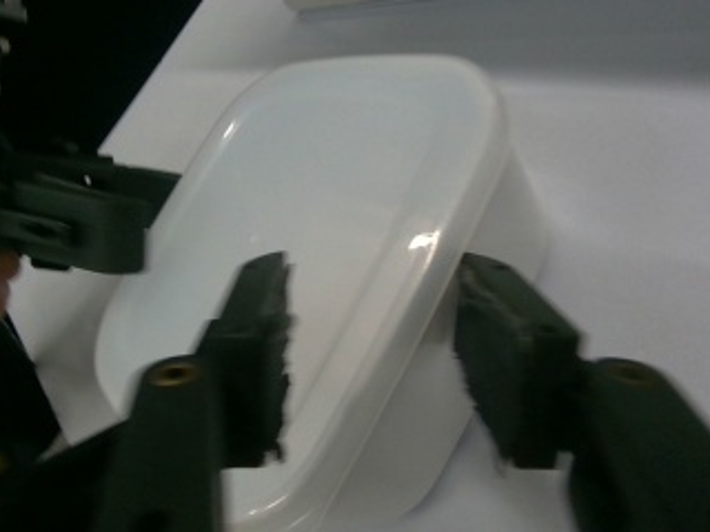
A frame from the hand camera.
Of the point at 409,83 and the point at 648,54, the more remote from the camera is the point at 648,54.
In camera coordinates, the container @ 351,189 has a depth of 12cm.
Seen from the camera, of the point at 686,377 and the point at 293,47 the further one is the point at 293,47.
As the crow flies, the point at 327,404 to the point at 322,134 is 8cm.
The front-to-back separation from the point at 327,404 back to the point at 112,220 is 4cm.
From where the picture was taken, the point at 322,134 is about 14cm away.
